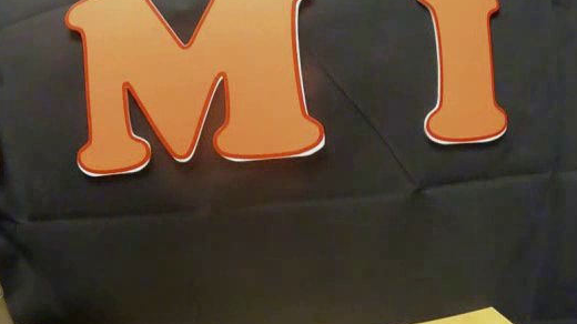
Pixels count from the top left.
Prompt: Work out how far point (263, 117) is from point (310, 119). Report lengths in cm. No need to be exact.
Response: The distance is about 7 cm.

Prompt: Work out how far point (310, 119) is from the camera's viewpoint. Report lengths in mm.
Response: It's about 521 mm away.

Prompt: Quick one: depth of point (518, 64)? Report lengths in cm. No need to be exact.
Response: Roughly 55 cm.

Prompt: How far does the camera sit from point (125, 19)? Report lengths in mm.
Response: Its depth is about 472 mm.

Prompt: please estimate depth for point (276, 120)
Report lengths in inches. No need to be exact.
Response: 20 in from the camera.

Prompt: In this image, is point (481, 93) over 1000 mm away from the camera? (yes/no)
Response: no

